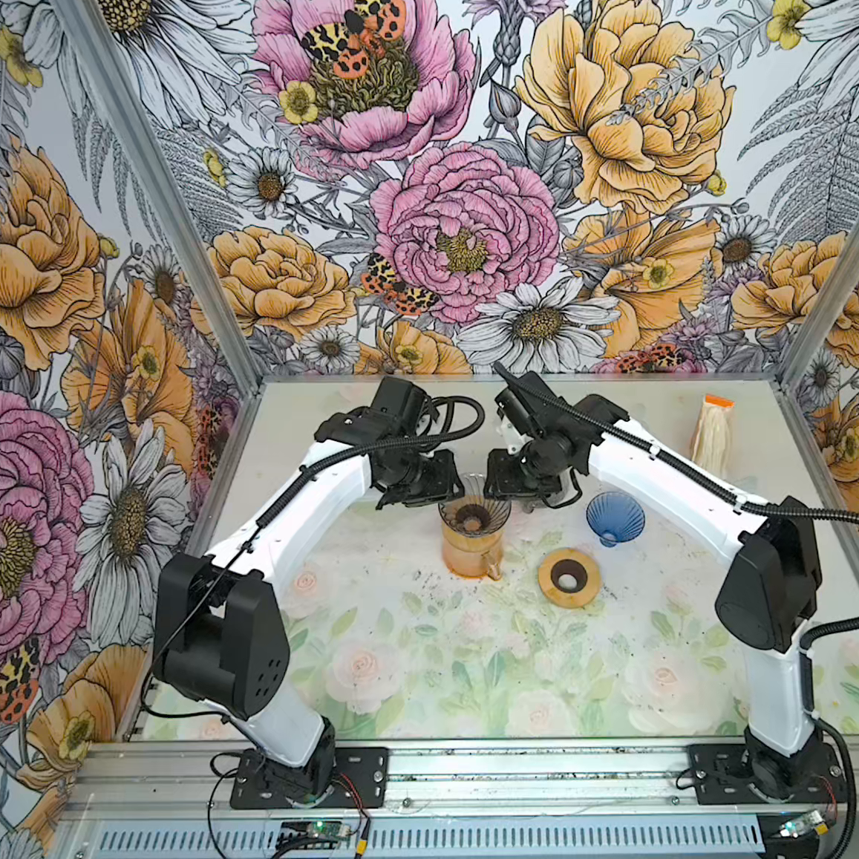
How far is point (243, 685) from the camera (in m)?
0.45
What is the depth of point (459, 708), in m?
0.81
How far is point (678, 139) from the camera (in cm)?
89.9
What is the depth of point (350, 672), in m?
0.84
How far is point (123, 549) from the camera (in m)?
0.85
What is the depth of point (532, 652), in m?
0.87
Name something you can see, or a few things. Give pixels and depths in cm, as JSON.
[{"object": "blue glass dripper", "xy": [617, 517], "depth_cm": 96.8}, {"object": "right wooden dripper ring", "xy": [570, 577], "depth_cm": 93.9}, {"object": "aluminium frame rail", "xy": [421, 779], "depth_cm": 77.0}]
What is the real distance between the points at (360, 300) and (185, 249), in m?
0.31
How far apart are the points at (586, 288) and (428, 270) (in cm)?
30.7
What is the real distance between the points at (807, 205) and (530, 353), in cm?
57.7
